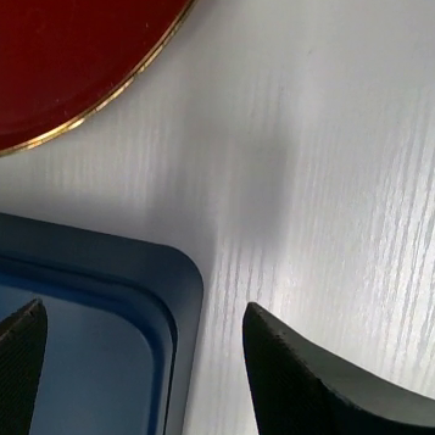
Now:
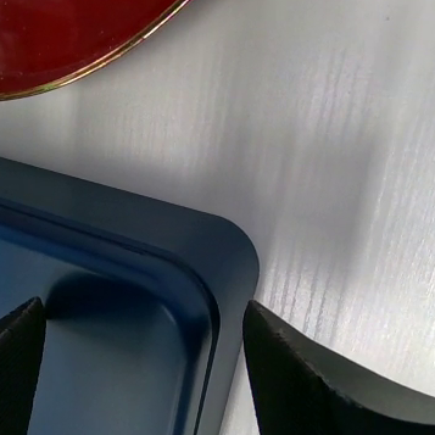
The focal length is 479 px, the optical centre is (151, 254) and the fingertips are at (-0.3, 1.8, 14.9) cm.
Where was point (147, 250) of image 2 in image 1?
[112, 279]
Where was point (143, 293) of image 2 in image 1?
[114, 317]
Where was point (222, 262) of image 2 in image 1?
[174, 284]
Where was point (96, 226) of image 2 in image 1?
[65, 262]
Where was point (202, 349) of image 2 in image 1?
[166, 359]
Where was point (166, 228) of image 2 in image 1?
[124, 258]
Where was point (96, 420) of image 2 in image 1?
[81, 430]
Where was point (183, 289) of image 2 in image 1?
[146, 311]
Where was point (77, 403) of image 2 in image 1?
[62, 417]
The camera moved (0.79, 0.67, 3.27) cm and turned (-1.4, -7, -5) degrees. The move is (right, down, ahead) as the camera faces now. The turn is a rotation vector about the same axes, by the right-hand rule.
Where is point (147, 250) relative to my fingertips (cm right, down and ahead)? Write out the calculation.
In image 1: (112, 279)
Lens distortion: small
Without the rotation = (112, 279) rotated by (1.4, 7, 5) degrees = (169, 266)
Parallax in x = 169 − 147 = 22 px
Pixels from centre = 169 − 151 = 18 px
Depth = (focal length × move right − pixels from centre × move ahead) / parallax = (479 × 0.79 − 18 × 3.27) / 22 = (378.41 − 58.86) / 22 = 319.55 / 22 = 14.5 cm
Right of the camera = (x − centre x) × depth / focal length = (147 − 151) × 14.5 / 479 = -0.1 cm
Down from the camera = (y − centre y) × depth / focal length = (250 − 254) × 14.5 / 479 = -0.1 cm
From the fingertips = (right, down, depth) − fingertips = (-0.1, -0.1, 14.5) − (-0.3, 1.8, 14.9) = (0.2, -1.9, -0.4) cm
Between the fingers? maybe
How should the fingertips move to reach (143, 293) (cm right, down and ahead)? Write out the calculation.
In image 1: (114, 317)
Lens distortion: small
Without the rotation = (114, 317) rotated by (1.4, 7, 5) degrees = (168, 304)
Parallax in x = 168 − 143 = 25 px
Pixels from centre = 168 − 151 = 17 px
Depth = (focal length × move right − pixels from centre × move ahead) / parallax = (479 × 0.79 − 17 × 3.27) / 25 = (378.41 − 55.59) / 25 = 322.82 / 25 = 12.9 cm
Right of the camera = (x − centre x) × depth / focal length = (143 − 151) × 12.9 / 479 = -0.2 cm
Down from the camera = (y − centre y) × depth / focal length = (293 − 254) × 12.9 / 479 = 1.1 cm
From the fingertips = (right, down, depth) − fingertips = (-0.2, 1.1, 12.9) − (-0.3, 1.8, 14.9) = (0.1, -0.7, -2.0) cm
Between the fingers? no
